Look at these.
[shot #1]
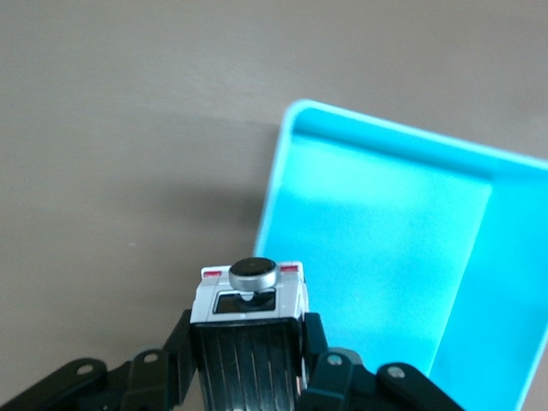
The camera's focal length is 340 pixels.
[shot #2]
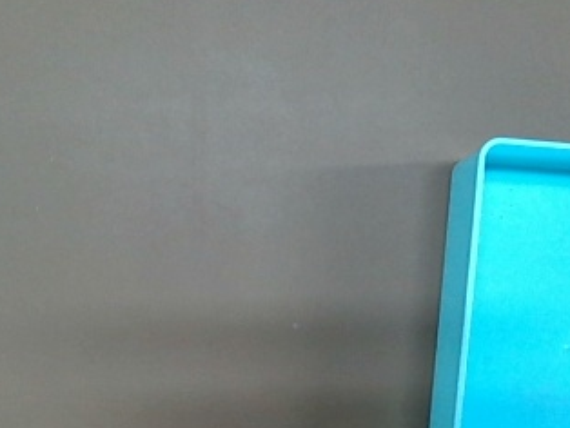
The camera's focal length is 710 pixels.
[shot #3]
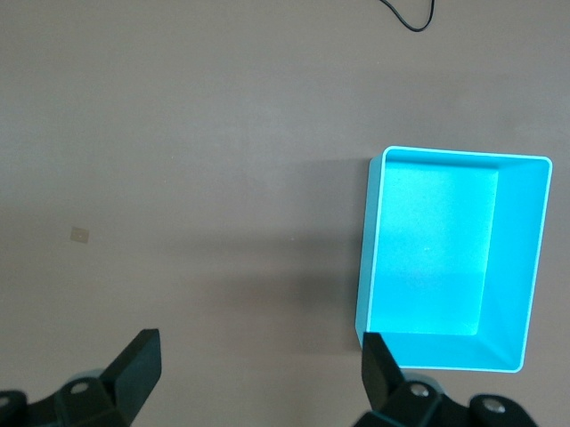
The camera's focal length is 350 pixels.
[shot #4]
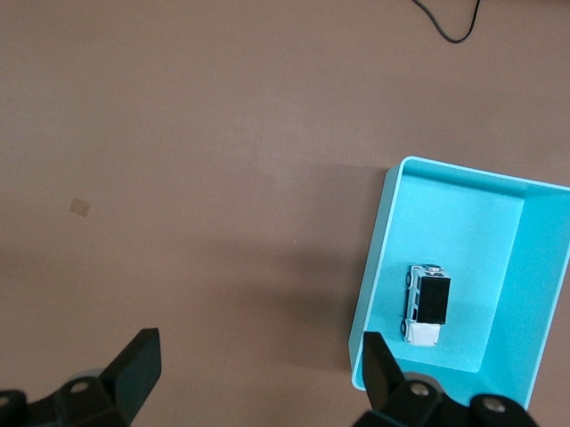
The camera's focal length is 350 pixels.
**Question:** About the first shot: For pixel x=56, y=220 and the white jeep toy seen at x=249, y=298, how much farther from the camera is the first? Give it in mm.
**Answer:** 169 mm

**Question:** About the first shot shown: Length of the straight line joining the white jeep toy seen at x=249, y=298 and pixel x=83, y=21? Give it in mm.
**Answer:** 292 mm

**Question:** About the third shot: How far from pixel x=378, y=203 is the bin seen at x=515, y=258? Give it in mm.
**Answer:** 240 mm

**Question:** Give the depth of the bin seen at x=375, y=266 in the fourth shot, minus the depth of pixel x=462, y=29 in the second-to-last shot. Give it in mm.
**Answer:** -82 mm

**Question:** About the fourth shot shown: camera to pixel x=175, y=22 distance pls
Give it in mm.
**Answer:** 531 mm

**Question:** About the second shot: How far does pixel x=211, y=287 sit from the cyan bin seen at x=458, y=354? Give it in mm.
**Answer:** 204 mm

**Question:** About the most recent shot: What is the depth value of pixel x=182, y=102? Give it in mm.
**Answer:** 540 mm

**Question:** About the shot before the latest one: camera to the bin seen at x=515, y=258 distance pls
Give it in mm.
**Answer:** 524 mm

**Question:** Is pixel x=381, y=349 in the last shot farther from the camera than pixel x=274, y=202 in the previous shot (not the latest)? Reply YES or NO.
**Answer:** NO

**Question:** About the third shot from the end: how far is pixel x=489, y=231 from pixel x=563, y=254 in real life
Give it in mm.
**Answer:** 66 mm

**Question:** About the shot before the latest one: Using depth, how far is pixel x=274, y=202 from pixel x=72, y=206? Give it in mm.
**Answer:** 334 mm

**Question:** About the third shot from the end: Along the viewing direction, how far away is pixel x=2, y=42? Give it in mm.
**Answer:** 566 mm

